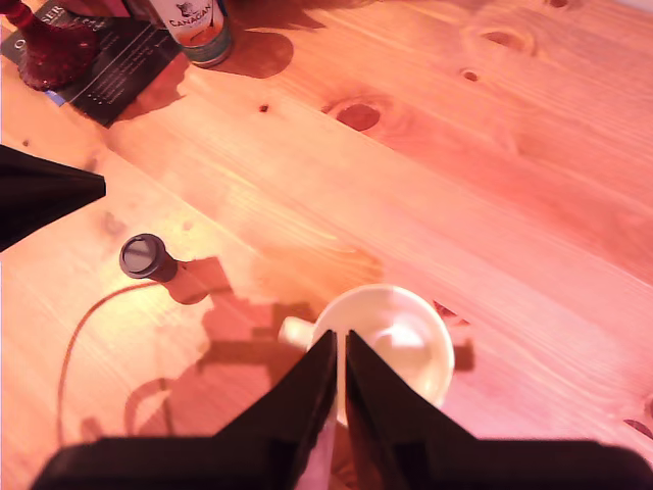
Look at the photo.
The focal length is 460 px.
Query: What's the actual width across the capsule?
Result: ~45 millimeters
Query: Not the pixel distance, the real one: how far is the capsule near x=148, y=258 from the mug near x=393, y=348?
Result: ~198 millimeters
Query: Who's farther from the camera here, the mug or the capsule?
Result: The capsule
